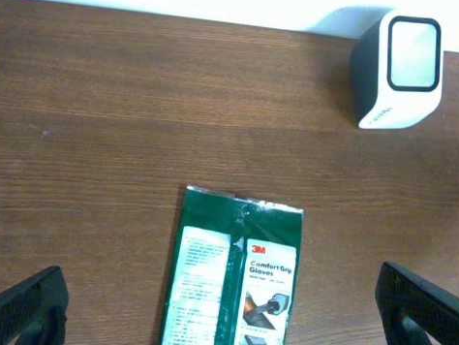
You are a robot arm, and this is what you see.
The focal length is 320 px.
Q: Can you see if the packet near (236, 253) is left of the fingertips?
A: No.
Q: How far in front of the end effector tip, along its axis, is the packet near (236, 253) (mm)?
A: Roughly 197 mm.
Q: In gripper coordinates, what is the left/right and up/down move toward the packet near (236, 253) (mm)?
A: Right: 14 mm, down: 158 mm.
